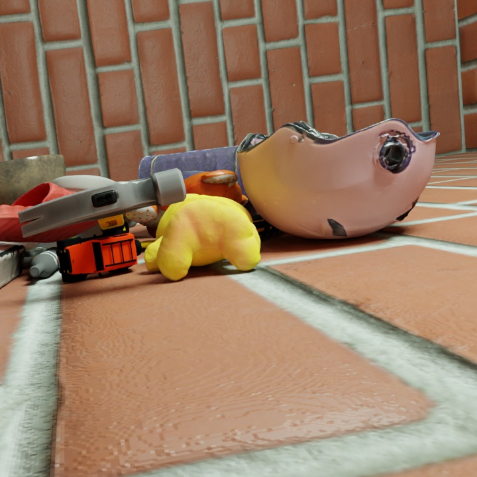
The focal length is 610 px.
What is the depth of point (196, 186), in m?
0.874
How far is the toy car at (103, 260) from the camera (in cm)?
72.1
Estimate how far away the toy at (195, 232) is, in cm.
71.5
